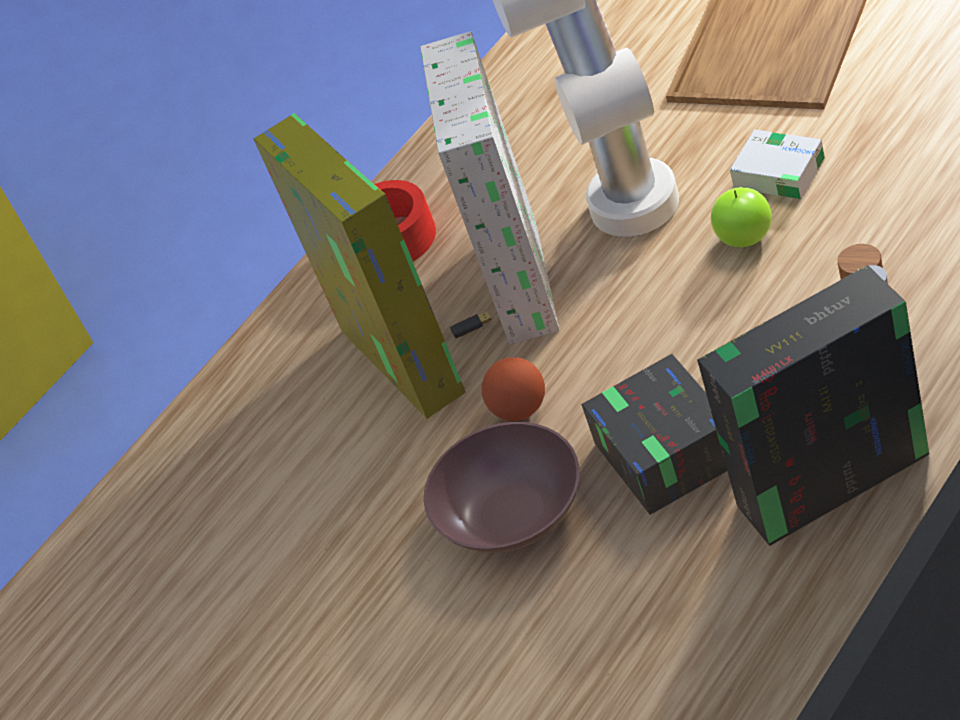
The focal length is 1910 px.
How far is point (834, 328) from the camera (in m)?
1.686
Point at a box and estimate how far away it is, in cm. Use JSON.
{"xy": [361, 263], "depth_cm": 188.2}
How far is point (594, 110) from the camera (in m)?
2.033
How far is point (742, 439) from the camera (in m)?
1.702
